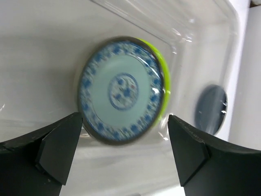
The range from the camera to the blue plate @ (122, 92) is 9.2 inches.
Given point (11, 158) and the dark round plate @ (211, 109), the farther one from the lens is the dark round plate @ (211, 109).
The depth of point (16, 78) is 7.3 inches.
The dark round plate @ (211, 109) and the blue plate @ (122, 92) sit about 12.7 inches from each other.
